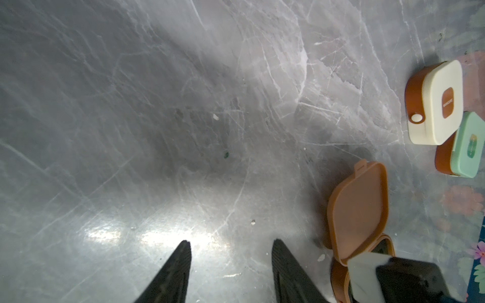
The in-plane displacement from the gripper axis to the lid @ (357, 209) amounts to 15.8 cm right and 7.0 cm down.
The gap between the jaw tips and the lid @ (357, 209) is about 19.9 cm.
